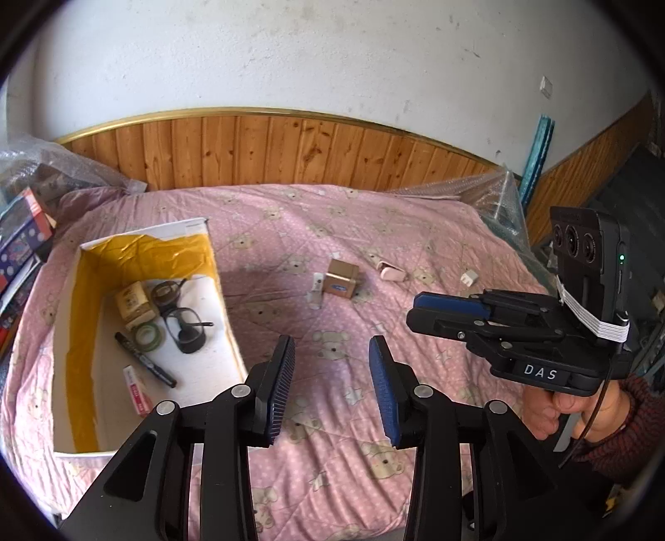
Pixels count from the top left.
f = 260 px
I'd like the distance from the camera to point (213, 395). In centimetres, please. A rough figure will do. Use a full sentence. The z-distance from the camera to point (213, 395) is 28 centimetres.
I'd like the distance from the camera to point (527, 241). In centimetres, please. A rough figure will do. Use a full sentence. The z-distance from the camera to point (527, 241) is 88 centimetres.
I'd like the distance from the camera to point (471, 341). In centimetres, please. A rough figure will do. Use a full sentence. The z-distance from the camera to point (471, 341) is 14 centimetres.
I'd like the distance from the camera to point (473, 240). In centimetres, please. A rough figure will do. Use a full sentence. The z-distance from the camera to point (473, 240) is 73 centimetres.
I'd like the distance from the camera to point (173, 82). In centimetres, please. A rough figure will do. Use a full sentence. The z-distance from the camera to point (173, 82) is 42 centimetres.
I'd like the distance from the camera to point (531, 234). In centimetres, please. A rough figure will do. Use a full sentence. The z-distance from the camera to point (531, 234) is 126 centimetres.
